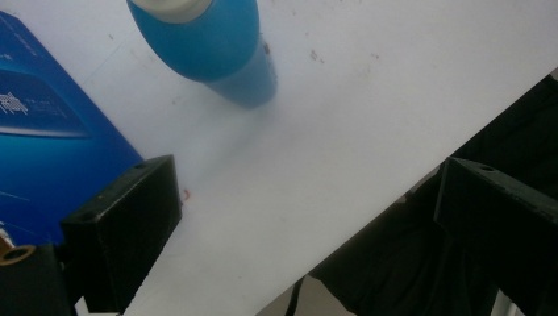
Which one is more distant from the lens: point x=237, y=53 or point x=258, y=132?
point x=258, y=132

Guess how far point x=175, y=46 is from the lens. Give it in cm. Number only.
11.1

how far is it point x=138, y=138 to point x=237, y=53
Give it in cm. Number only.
20.8

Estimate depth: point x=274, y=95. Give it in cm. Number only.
27.8

